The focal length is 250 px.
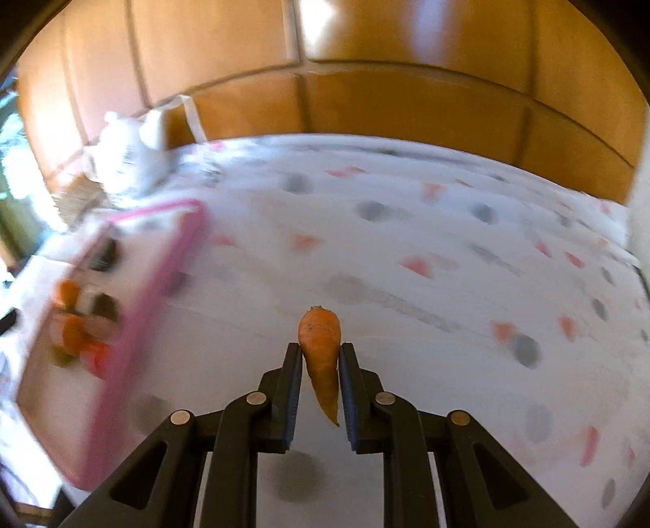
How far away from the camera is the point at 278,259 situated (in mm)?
218

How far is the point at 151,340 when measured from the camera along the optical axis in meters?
0.165

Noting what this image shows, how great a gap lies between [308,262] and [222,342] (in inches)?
3.83

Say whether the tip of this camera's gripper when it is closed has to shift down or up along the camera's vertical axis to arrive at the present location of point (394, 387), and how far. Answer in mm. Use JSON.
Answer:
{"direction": "down", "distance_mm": 27}

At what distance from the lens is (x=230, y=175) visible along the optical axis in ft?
1.160

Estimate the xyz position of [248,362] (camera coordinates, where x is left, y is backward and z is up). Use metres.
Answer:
(0.047, -0.154, -0.052)

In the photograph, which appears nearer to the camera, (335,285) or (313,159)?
(335,285)

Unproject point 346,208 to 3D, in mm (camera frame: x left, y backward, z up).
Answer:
(-29, -261, 81)

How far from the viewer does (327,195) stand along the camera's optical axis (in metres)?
0.277

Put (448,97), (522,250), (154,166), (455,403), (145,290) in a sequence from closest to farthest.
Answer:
(455,403), (145,290), (522,250), (448,97), (154,166)

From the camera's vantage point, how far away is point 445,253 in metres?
0.211

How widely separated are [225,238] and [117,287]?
5.45 inches

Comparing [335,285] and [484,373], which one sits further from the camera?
[335,285]

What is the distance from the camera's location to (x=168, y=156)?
39.1 cm

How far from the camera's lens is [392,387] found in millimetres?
139

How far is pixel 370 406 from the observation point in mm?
75

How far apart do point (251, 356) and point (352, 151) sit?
0.343m

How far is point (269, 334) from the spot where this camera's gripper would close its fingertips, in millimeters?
53

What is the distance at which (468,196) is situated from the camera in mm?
241

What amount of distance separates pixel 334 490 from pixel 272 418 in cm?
7.6

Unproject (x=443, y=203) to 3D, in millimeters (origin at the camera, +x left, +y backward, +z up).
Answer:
(-142, -250, 91)

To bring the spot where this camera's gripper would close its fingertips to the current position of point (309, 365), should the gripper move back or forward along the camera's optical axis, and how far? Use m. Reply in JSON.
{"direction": "back", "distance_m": 0.019}

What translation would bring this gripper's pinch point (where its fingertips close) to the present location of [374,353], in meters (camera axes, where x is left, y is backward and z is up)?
(-0.035, -0.026, -0.009)

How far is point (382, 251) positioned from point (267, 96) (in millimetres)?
354

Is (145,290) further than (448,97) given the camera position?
No

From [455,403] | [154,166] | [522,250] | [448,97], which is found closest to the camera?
[455,403]
